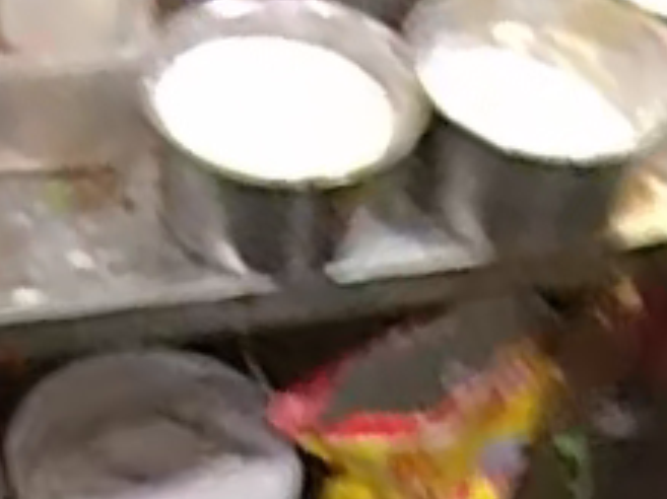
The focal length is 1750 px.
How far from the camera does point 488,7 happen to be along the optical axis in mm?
1082

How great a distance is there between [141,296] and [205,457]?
35.8 centimetres

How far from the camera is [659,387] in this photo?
1.173m

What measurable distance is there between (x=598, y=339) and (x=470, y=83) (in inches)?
7.24

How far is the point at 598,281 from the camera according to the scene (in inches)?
41.64

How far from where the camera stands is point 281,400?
45.84 inches

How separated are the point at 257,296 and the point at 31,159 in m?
0.160

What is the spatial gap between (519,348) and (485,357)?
2.2cm

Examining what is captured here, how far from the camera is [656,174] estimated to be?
107.6 centimetres

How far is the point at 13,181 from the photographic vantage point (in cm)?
104.4

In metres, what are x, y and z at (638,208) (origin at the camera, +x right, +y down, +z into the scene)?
(0.175, -0.023, 1.056)

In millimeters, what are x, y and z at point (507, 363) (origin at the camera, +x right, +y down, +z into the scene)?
(113, 75, 1173)

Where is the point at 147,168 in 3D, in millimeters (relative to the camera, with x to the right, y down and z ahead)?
(-109, -48, 1027)

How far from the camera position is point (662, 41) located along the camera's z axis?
106.9 cm

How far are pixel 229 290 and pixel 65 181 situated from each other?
0.129m

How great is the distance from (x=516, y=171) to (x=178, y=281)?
0.644 feet

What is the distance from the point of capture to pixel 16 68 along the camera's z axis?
0.975 m

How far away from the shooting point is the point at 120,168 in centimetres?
103.4
